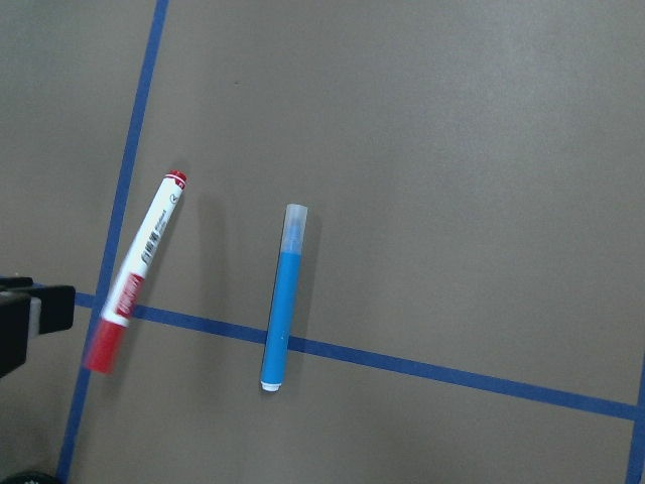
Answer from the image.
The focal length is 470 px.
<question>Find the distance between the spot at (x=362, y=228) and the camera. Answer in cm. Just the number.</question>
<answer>34</answer>
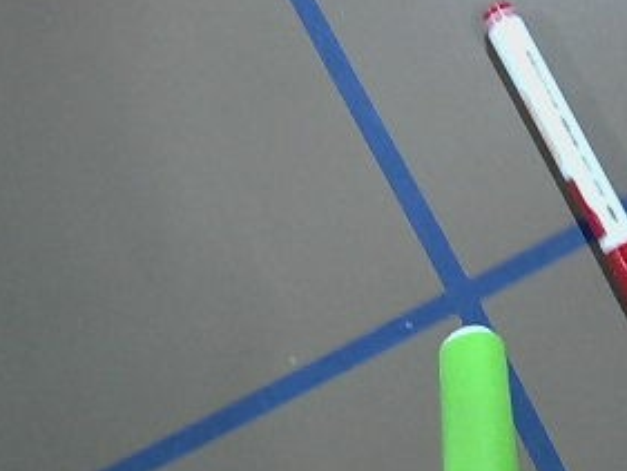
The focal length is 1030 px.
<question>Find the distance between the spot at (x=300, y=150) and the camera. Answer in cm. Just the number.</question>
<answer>45</answer>
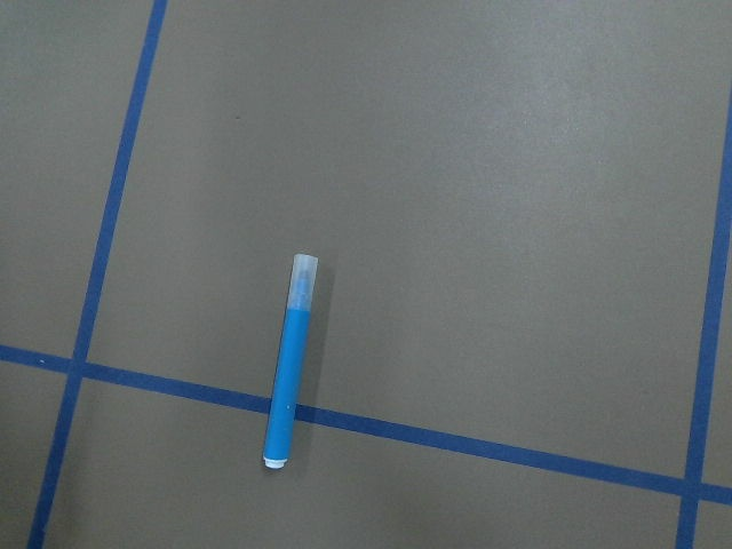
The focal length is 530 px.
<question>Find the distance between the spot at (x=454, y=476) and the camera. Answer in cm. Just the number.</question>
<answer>33</answer>
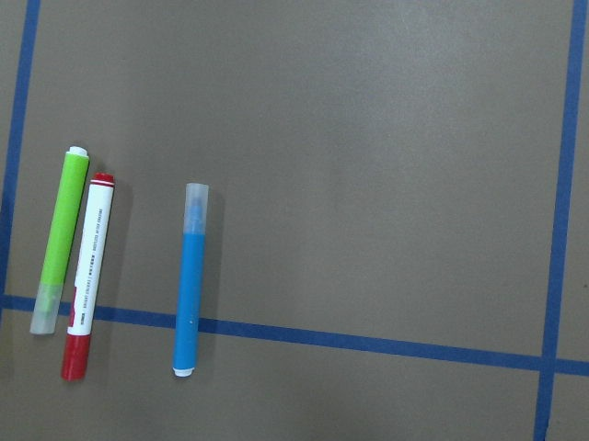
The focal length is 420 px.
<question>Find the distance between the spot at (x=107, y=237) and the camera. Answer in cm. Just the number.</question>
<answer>31</answer>
